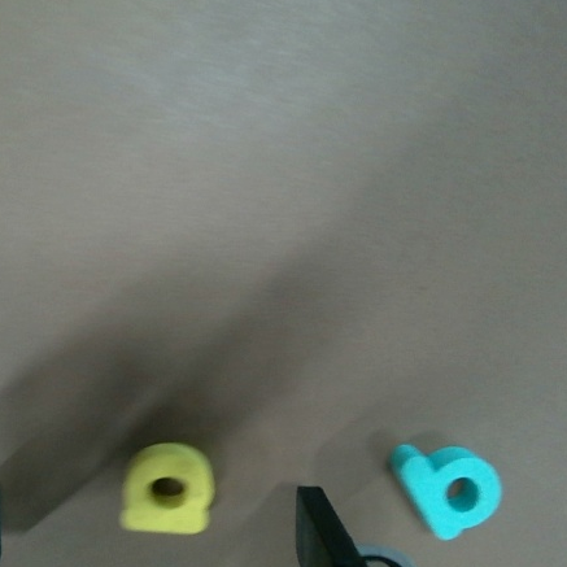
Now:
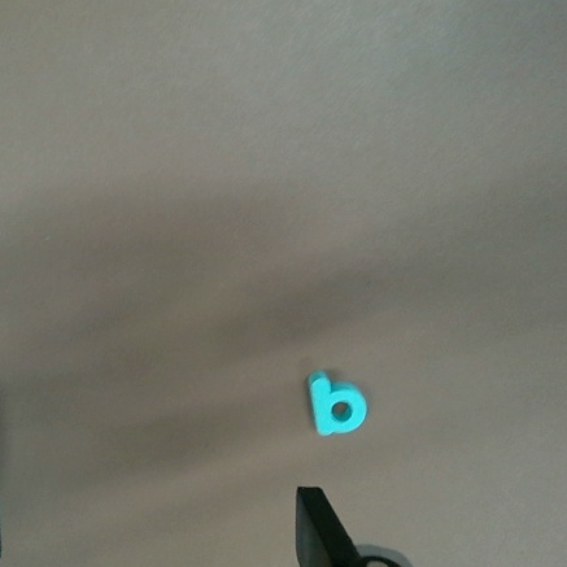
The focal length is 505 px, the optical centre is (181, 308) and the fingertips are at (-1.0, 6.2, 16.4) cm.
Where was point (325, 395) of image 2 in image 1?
[428, 478]
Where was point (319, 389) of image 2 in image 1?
[416, 473]
